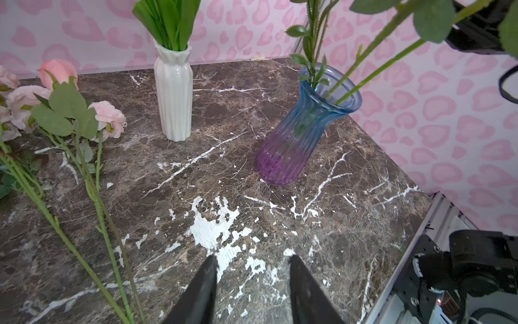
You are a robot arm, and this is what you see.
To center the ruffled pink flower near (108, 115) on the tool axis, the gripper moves 0.270 m left and 0.007 m up.
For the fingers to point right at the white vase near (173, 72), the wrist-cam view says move up.
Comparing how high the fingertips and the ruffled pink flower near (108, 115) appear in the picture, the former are lower.
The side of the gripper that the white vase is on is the left.
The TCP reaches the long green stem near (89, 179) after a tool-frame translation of 0.264 m left, 0.068 m down and 0.186 m forward.
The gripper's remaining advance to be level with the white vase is 0.243 m.
